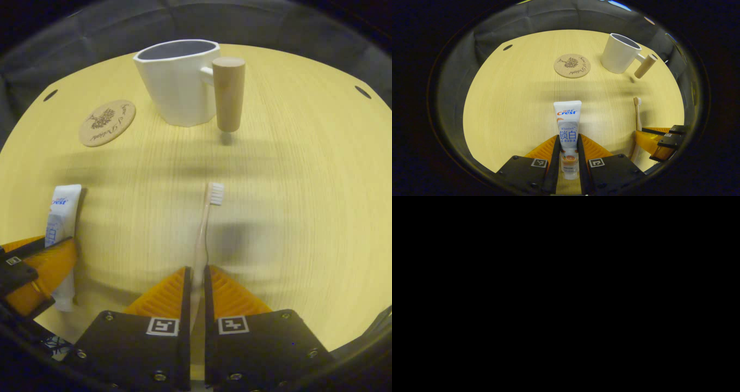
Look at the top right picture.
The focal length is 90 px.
Question: If I'm looking through this camera, how far away is the white toothpaste tube at (567, 119)?
Answer: approx. 116 mm

Question: Determine whether the cup at (619, 53) is located at a distance greater than 60 mm from the camera. (yes/no)
Answer: yes

Question: Using depth, how far is the cup at (619, 53) from the white toothpaste tube at (567, 119)?
Answer: approx. 201 mm

Question: Find the distance between the round cork coaster at (571, 65) and the camera.
Answer: approx. 225 mm

Question: what depth is the light wooden table at (514, 95) at
Answer: approx. 198 mm

Question: How far is the round cork coaster at (571, 65) located from point (546, 59)?
Answer: approx. 85 mm

Question: Tell which is farther away: point (544, 56) or point (570, 40).
Answer: point (570, 40)

